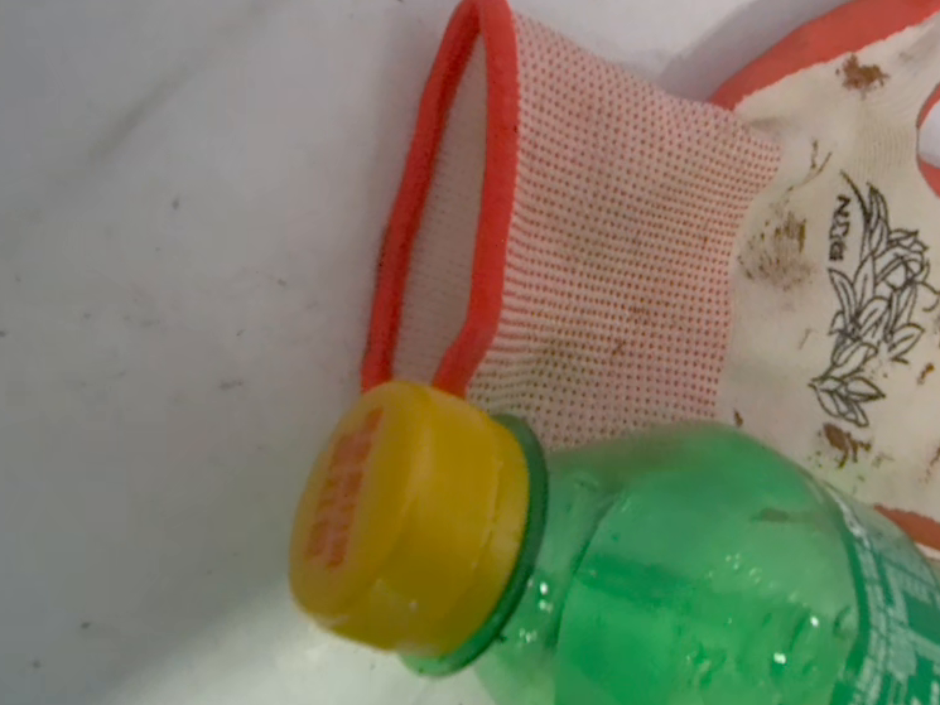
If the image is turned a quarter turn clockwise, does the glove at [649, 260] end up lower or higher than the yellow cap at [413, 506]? Lower.
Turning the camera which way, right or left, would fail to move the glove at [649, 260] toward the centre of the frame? Left.
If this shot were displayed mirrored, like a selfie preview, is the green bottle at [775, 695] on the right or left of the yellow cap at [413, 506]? Left.
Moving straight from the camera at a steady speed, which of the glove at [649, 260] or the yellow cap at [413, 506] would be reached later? The glove.
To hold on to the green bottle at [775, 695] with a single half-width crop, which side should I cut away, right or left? Left.
